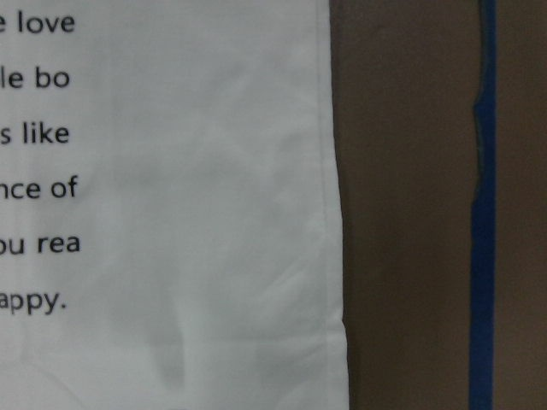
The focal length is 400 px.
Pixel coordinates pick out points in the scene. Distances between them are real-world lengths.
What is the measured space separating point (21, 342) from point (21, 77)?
0.107m

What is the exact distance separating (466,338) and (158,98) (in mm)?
162

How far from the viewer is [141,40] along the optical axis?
159mm

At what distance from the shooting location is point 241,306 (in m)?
0.162

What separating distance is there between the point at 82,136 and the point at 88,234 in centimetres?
4.0

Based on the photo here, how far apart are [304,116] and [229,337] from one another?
96 mm

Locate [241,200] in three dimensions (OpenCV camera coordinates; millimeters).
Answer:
(-14, -1, 162)

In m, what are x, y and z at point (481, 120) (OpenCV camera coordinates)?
(0.086, -0.035, 0.163)

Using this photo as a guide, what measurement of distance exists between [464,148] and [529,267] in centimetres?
5.7

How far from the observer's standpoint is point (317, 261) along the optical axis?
0.162m

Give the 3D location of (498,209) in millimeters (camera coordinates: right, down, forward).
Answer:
(93, 2, 165)

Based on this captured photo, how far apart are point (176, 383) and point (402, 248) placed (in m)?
0.108

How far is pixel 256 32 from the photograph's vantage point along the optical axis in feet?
0.524

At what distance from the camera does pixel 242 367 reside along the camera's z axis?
0.533ft

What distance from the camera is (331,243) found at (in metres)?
0.163

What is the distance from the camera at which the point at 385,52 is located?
0.162 m

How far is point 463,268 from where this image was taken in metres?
0.165

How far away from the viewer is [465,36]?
0.533ft
